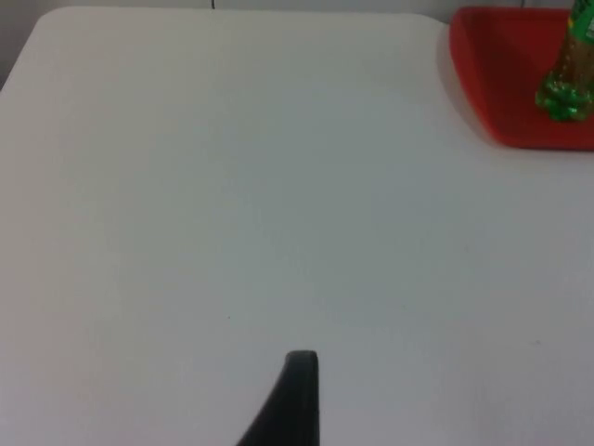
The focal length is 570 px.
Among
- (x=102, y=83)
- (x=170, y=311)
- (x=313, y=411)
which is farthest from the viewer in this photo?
(x=102, y=83)

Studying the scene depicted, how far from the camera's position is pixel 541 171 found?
1.868ft

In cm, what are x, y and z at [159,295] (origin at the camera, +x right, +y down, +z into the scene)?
(-11.5, 5.1, 46.2)

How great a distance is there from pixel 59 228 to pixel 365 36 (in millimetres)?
437

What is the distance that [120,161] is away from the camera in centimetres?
56.1

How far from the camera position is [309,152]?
578 mm

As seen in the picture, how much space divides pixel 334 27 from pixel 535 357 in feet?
1.578

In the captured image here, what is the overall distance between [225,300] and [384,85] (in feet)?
1.097

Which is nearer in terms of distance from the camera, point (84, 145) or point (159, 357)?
point (159, 357)

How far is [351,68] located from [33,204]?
1.240 feet

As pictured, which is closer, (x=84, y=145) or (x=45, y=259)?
(x=45, y=259)

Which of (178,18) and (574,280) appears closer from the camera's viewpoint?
(574,280)

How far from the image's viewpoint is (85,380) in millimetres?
414

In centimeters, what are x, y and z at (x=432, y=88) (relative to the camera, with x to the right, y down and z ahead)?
(15.1, -16.5, 65.3)

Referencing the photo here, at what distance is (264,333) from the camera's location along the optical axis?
1.452 feet

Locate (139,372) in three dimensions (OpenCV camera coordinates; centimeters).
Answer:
(-11.8, 10.2, 41.9)

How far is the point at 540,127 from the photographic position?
0.608m

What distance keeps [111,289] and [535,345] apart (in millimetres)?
338

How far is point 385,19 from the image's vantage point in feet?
2.451

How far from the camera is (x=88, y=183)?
0.540m

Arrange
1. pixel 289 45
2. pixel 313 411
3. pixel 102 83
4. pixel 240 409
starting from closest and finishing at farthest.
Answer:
pixel 313 411 → pixel 240 409 → pixel 102 83 → pixel 289 45

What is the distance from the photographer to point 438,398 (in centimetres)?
41.3

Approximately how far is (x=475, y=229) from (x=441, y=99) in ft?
0.620
